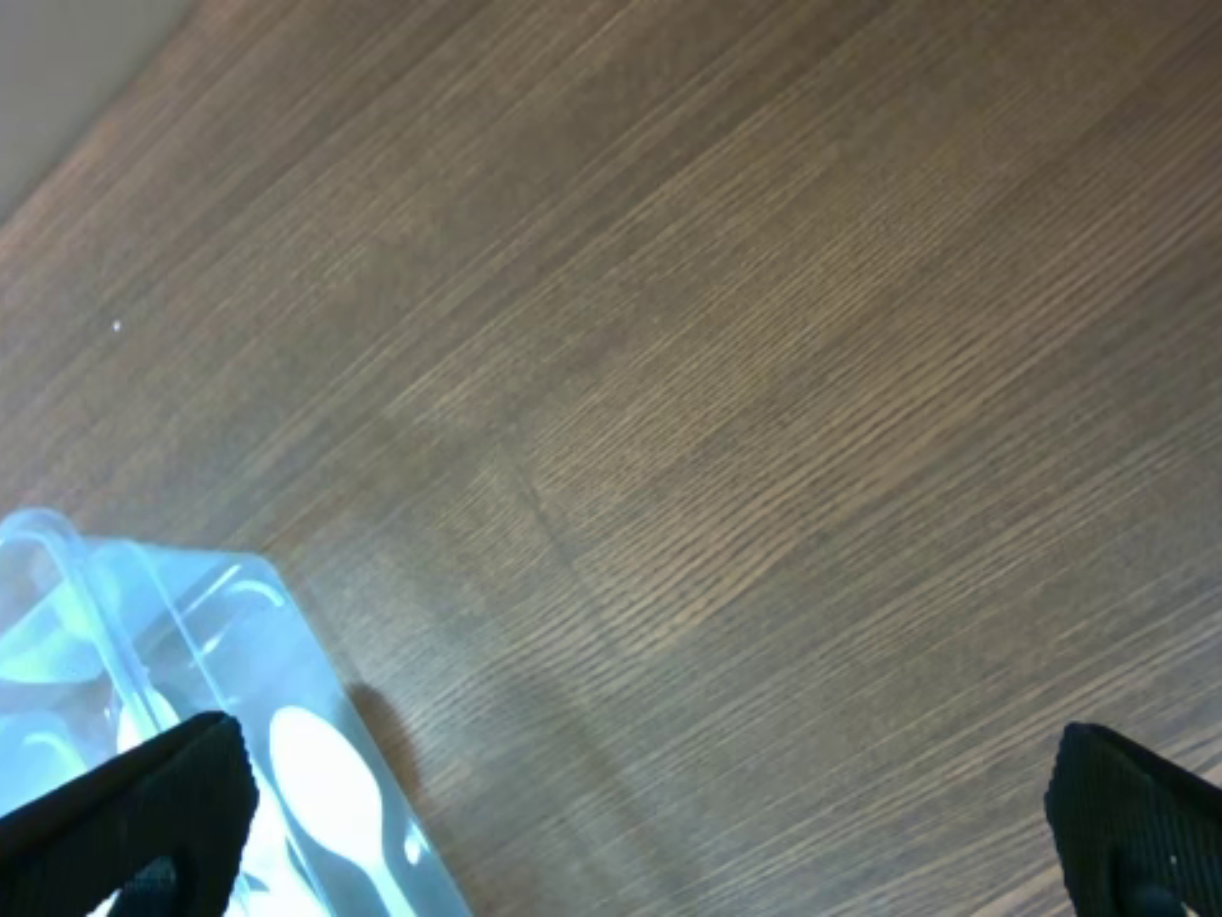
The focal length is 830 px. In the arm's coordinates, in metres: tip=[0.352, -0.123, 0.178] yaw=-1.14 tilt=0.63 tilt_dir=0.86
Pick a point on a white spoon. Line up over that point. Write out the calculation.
White spoon: pixel (319, 773)
Going straight down, the gripper lands at: (818, 637)
Gap right in the image ≈ -0.185 m
Gap up in the image ≈ -0.055 m
Image right, in the arm's axes = (cos(yaw), sin(yaw)) = (cos(-1.14), sin(-1.14)) = (0.418, -0.909)
Image up, in the arm's axes = (-sin(yaw), cos(yaw)) = (0.909, 0.418)
Move = gap right * image right + gap up * image up = -0.185 * (0.418, -0.909) + (-0.055) * (0.909, 0.418) = (-0.127, 0.145) m
Target = tip + move = (0.352, -0.123) + (-0.127, 0.145) = (0.225, 0.022) m
Length of the move = sqrt((-0.127)^2 + 0.145^2) = 0.193 m
Lined up before the move (within 0.02 m)? 0.193 >= 0.02, so no
